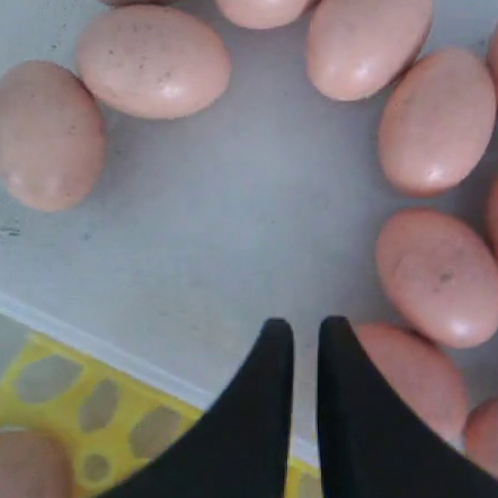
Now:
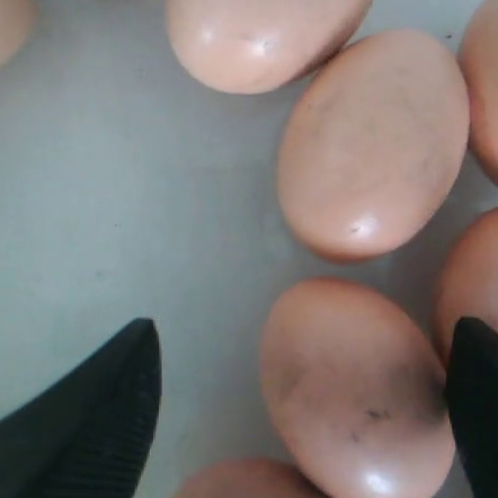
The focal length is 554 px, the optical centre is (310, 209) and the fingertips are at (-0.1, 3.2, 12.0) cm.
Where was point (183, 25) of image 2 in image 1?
[317, 65]
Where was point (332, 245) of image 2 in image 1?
[417, 185]
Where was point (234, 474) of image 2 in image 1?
[368, 329]
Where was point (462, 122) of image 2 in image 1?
[491, 100]
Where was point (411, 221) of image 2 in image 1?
[466, 163]
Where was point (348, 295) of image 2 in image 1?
[428, 216]
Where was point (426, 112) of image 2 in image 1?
[468, 96]
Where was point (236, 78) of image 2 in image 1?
[350, 91]
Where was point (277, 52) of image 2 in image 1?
[374, 72]
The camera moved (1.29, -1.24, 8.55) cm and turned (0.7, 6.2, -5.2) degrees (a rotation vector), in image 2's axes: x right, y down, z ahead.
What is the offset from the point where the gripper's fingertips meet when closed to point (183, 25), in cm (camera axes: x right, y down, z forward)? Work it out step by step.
Same point in image 1: (317, 65)
Lens distortion: small
Without the rotation = (317, 65) rotated by (-0.7, -6.2, 5.2) degrees = (270, 70)
Shift in x = 270 - 183 = 87 px
Pixels from centre = 270 - 310 = -40 px
Depth = (focal length * move right - pixels from centre * move ahead) / shift = (554 * 1.29 - (-40) * 8.55) / 87 = (714.66 - (-342)) / 87 = 1056.66 / 87 = 12.1 cm
Right of the camera = (x - centre x) * depth / focal length = (183 - 310) * 12.1 / 554 = -2.8 cm
Down from the camera = (y - centre y) * depth / focal length = (25 - 209) * 12.1 / 554 = -4.0 cm
From the fingertips = (right, down, depth) - fingertips = (-2.8, -4.0, 12.1) - (-0.1, 3.2, 12.0) = (-2.7, -7.2, 0.1) cm
Between the fingers? no
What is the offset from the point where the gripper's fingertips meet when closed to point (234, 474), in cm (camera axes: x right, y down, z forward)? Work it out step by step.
Same point in image 1: (368, 329)
Lens distortion: small
Without the rotation = (368, 329) rotated by (-0.7, -6.2, 5.2) degrees = (297, 338)
Shift in y = 338 - 474 = -136 px
Pixels from centre = 338 - 209 = 129 px
Depth = (focal length * move down - pixels from centre * move ahead) / shift = (554 * (-1.24) - 129 * 8.55) / (-136) = (-686.96 - 1102.95) / (-136) = -1789.91 / (-136) = 13.2 cm
Right of the camera = (x - centre x) * depth / focal length = (234 - 310) * 13.2 / 554 = -1.8 cm
Down from the camera = (y - centre y) * depth / focal length = (474 - 209) * 13.2 / 554 = 6.3 cm
From the fingertips = (right, down, depth) - fingertips = (-1.8, 6.3, 13.2) - (-0.1, 3.2, 12.0) = (-1.7, 3.1, 1.2) cm
Between the fingers? no
